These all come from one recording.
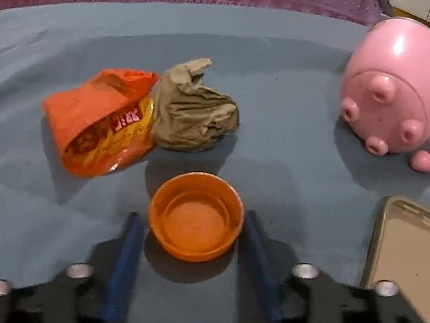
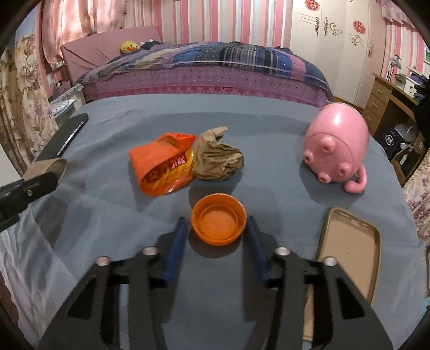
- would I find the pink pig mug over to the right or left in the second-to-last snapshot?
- Right.
